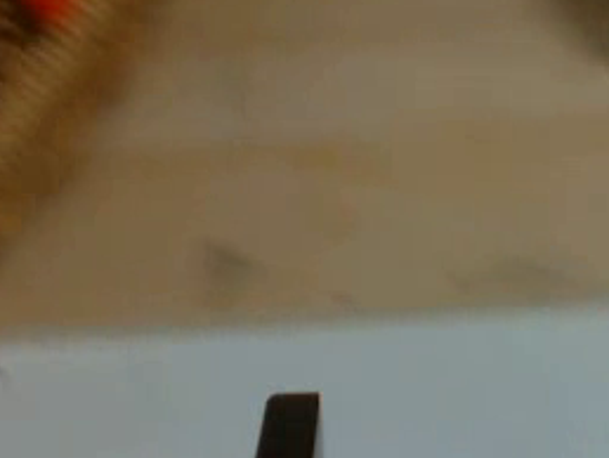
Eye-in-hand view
The camera sees the spot at (581, 22) at a depth of 361 mm.
The actual distance between the spot at (112, 397) and the spot at (300, 433) is close to 194 mm.
In the depth comparison of the spot at (300, 433) and the spot at (48, 293), the closer one is the spot at (300, 433).
The spot at (152, 88) is at a depth of 376 mm.
Between the spot at (48, 293) and the spot at (534, 428), the distance is 126 mm.
The camera is separated from the spot at (534, 428) by 333 mm.
